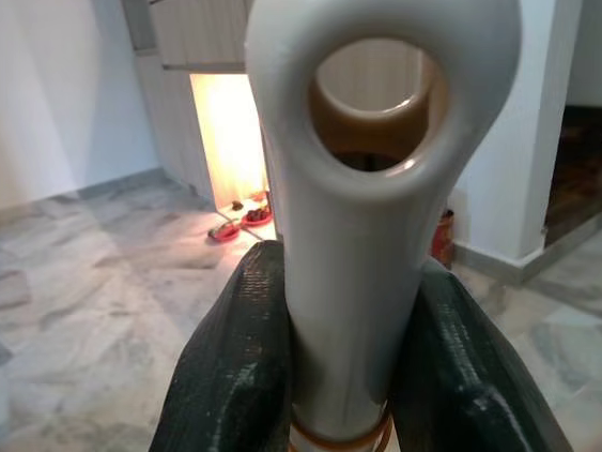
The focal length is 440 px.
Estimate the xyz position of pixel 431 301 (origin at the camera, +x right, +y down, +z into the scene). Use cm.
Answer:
(2.2, 1.2, 7.2)

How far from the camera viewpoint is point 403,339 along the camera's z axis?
7.3cm

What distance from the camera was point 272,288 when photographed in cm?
7.3

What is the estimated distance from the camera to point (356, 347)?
0.07 metres

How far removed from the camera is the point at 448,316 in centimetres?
6.9

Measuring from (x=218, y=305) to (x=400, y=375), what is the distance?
0.04 meters

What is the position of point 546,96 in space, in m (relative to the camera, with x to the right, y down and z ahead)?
(0.649, -0.340, 1.139)

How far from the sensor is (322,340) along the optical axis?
6.7cm

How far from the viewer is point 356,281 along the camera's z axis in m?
0.06

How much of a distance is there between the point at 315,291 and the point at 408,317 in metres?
0.02

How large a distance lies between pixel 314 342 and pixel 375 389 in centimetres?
1.6

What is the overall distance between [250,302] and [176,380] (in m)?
0.02

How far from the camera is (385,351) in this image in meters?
0.07

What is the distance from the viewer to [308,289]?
0.06 meters

